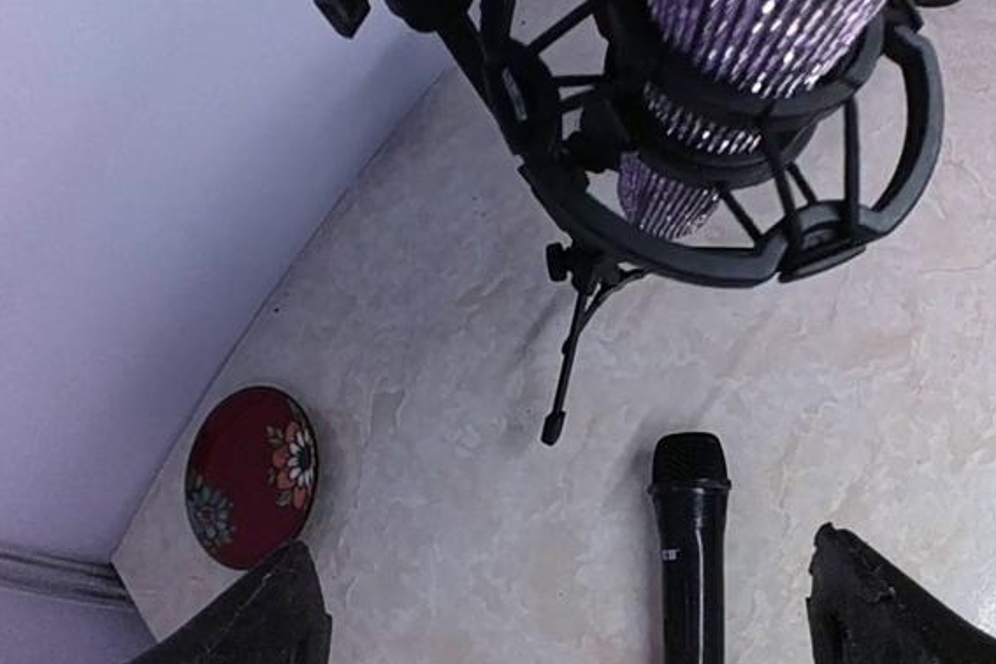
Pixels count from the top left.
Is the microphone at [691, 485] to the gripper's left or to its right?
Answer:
right
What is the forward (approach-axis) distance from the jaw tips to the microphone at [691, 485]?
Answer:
7.1 inches
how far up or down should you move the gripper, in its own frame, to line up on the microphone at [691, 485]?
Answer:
down 6.6 inches
